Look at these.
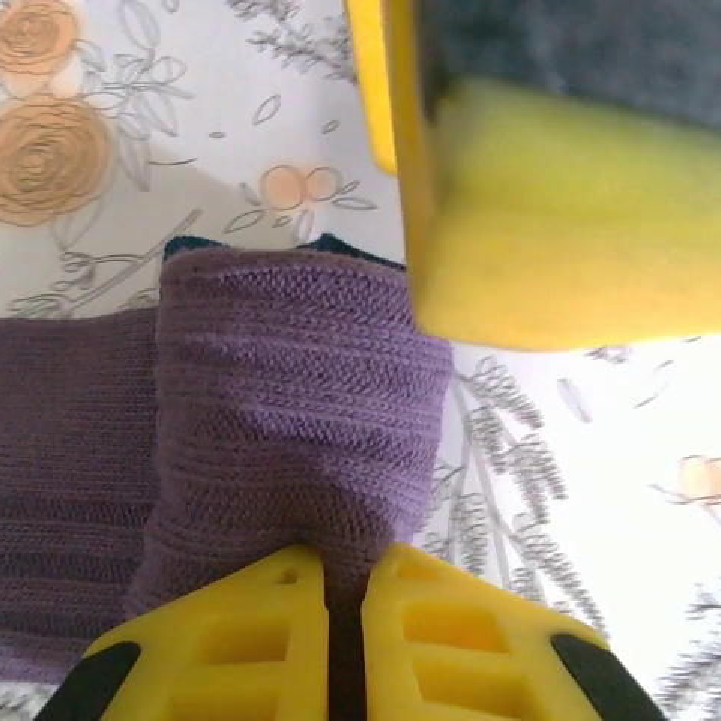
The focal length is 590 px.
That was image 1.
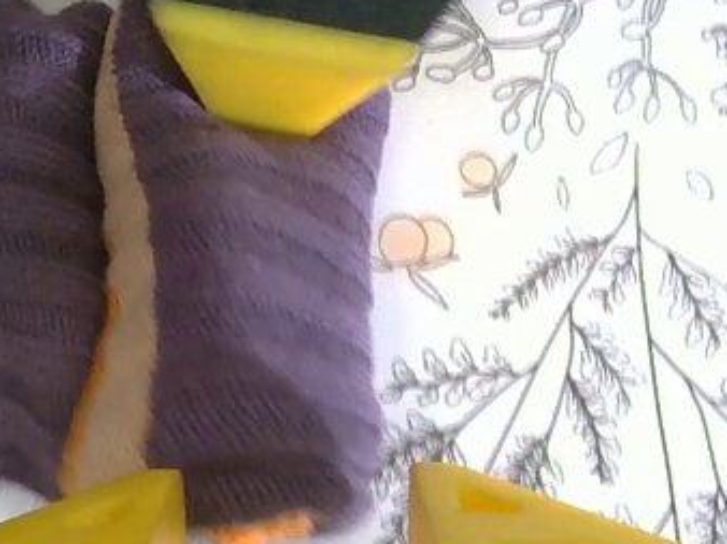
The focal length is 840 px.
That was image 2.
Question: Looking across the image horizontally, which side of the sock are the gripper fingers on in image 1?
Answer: right

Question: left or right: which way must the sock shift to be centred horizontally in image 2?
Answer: right

